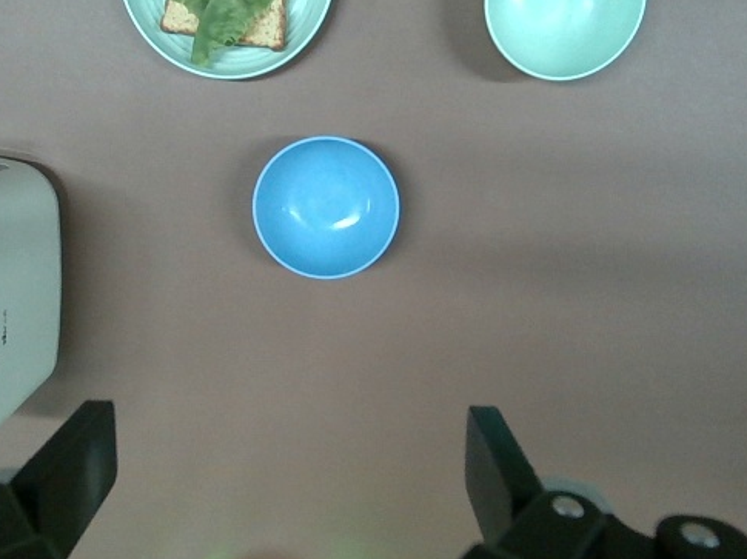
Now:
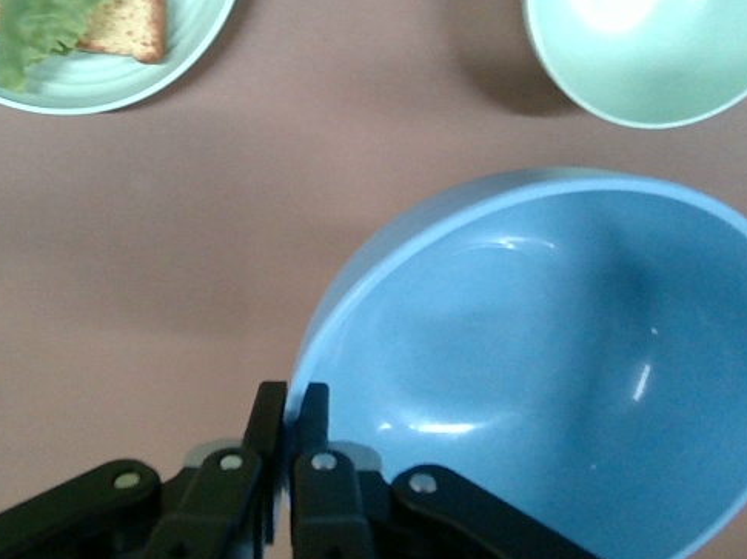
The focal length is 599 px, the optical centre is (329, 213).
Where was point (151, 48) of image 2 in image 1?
[278, 41]
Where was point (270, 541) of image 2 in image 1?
on the gripper
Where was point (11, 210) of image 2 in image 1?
[186, 141]
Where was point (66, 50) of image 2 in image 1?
[233, 42]
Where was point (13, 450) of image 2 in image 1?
[172, 301]
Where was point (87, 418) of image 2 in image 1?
[221, 279]
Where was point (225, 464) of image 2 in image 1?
on the gripper
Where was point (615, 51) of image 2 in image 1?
[544, 41]
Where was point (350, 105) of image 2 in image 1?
[389, 76]
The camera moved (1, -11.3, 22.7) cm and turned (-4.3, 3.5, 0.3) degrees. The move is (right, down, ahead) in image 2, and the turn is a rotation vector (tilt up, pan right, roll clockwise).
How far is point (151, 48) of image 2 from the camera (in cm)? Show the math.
Same point in image 1: (278, 41)
Lens distortion: small
With the camera's turn undone = (278, 41) rotated by (4.3, -3.5, -0.3) degrees = (238, -10)
Shift in x = 238 − 151 = 87 px
Pixels from centre = 238 − 329 = -91 px
Depth = (focal length × move right − pixels from centre × move ahead) / shift = (599 × 1 − (-91) × 22.7) / 87 = (599 − (-2065.7)) / 87 = 2664.7 / 87 = 30.6 cm
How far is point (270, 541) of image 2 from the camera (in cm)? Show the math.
Same point in image 1: it moves with the camera, so can't triangulate
Depth ≈ 13.1 cm
